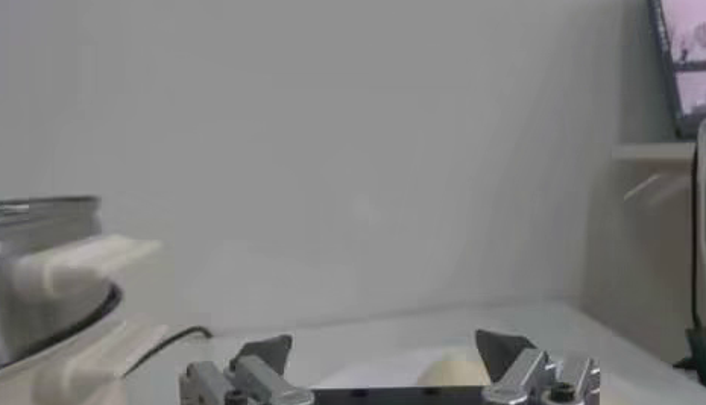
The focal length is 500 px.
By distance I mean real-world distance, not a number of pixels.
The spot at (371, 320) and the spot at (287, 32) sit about 0.419 meters from each other.
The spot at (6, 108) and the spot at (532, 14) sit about 0.721 meters from each other.
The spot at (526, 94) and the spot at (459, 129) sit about 0.114 meters from each other.
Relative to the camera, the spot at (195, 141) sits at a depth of 0.702 meters.
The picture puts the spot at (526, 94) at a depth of 0.747 meters.
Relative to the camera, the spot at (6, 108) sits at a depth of 0.665 meters.
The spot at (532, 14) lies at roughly 0.735 meters from the camera.
